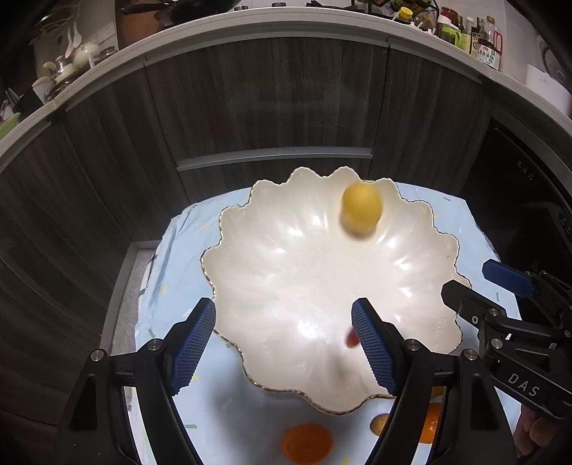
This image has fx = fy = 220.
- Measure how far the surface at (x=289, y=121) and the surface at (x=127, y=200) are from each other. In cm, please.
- 62.5 centimetres
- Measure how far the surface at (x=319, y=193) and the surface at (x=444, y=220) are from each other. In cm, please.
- 23.5 centimetres
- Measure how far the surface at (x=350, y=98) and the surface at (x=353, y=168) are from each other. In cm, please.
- 22.4 centimetres
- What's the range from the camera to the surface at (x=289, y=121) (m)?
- 0.499 metres
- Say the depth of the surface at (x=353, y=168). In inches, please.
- 24.3 inches
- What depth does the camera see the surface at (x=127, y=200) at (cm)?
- 64.4 centimetres
